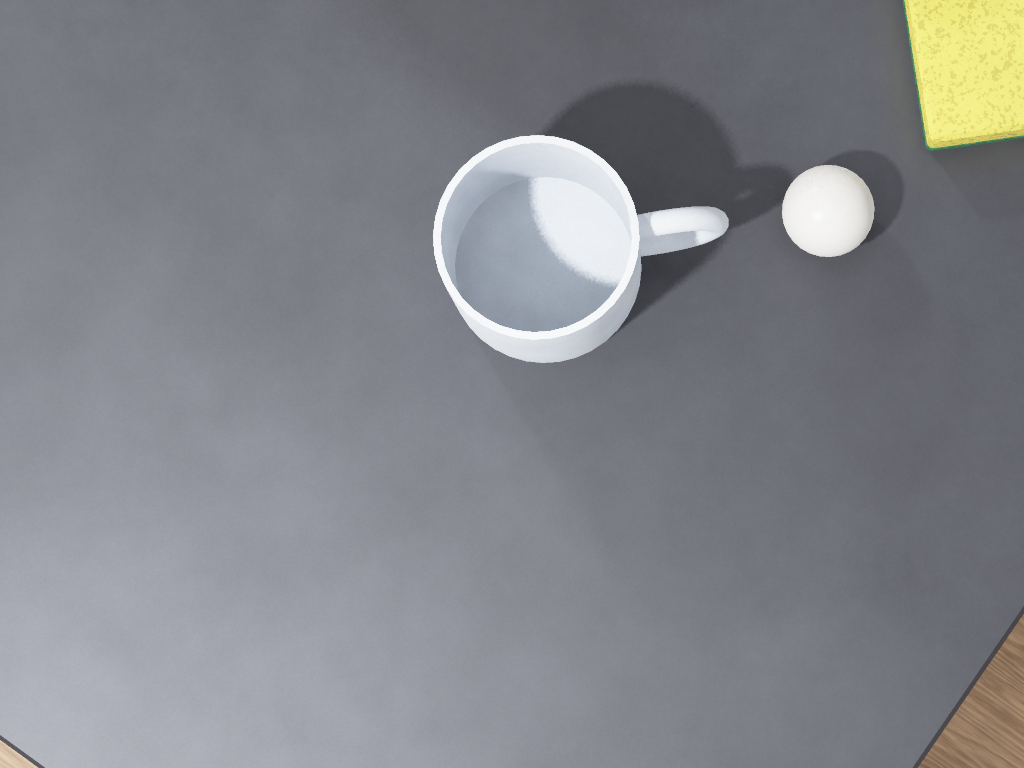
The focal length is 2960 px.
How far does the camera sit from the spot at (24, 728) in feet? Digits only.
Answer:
4.1
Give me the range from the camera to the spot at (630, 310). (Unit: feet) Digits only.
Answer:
4.1
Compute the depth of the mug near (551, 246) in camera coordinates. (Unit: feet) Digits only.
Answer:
4.1
